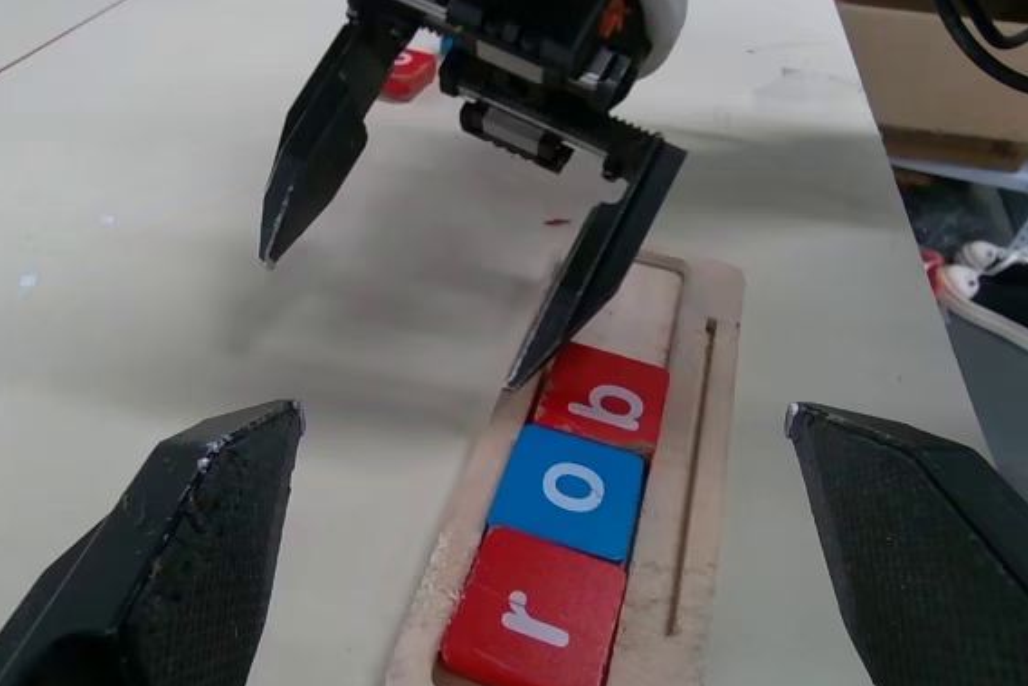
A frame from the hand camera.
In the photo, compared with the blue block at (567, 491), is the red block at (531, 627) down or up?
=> down
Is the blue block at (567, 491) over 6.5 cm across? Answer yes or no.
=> no
